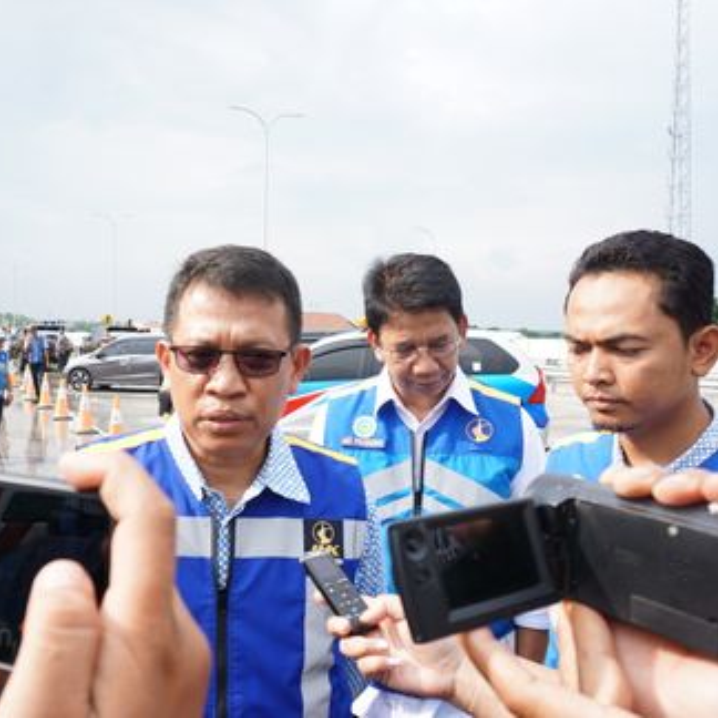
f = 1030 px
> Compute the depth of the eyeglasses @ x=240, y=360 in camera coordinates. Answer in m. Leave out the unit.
1.25
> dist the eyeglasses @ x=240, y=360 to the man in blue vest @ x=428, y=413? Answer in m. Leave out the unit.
0.63
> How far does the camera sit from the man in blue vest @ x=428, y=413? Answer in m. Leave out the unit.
1.78
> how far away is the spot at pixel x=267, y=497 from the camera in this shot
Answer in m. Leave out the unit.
1.27
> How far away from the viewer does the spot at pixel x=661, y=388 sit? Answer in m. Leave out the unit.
1.32
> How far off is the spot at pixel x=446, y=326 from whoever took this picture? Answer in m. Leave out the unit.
1.80
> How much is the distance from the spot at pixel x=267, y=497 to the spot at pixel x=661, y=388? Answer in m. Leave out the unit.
0.53
